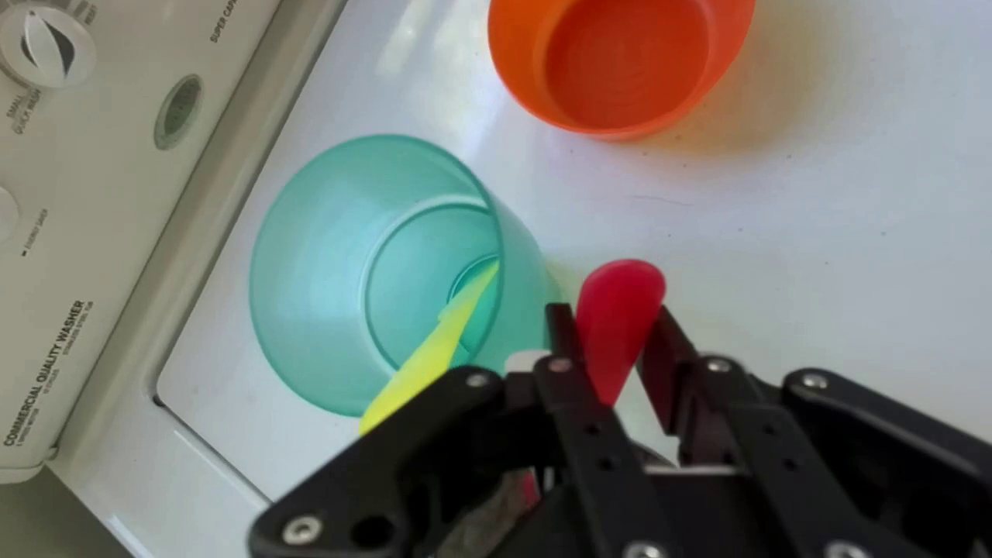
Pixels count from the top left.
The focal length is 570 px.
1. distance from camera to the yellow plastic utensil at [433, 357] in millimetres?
170 mm
